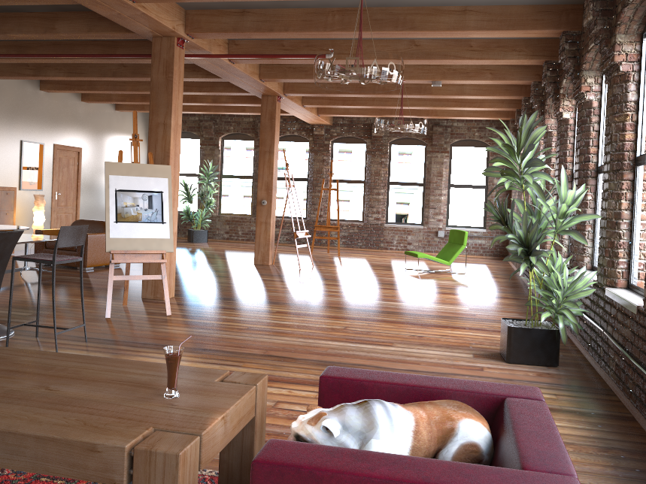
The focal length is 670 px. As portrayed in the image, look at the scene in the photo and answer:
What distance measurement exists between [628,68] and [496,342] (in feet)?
8.90

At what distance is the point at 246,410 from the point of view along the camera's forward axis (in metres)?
2.55

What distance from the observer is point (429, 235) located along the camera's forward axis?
16311 millimetres

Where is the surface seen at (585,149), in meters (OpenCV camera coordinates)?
(2.66, -0.94, 6.74)

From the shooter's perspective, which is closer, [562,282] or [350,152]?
[562,282]

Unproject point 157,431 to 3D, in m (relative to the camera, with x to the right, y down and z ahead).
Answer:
(-0.52, 0.59, 2.11)

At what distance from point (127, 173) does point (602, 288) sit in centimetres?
470

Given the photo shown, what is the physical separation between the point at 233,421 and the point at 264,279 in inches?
304

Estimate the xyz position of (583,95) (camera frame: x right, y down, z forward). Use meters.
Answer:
(2.64, -1.49, 6.73)

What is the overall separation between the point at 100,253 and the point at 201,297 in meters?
3.08

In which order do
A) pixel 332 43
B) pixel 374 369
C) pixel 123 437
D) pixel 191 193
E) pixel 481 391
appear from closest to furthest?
1. pixel 123 437
2. pixel 481 391
3. pixel 374 369
4. pixel 332 43
5. pixel 191 193

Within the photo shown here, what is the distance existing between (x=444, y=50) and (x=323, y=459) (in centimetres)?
743

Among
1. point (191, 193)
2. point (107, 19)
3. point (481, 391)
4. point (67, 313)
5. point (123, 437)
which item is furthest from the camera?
point (191, 193)

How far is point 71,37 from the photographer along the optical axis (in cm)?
806

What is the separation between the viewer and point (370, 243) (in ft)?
54.5

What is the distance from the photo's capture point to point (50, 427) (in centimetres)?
210

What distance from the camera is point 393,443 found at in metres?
2.18

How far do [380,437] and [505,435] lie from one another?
406mm

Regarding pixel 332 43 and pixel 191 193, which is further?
pixel 191 193

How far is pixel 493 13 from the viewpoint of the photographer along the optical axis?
6892 millimetres

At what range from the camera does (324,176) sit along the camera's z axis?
54.9ft

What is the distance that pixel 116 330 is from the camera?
6097mm

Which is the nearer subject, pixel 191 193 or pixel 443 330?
pixel 443 330
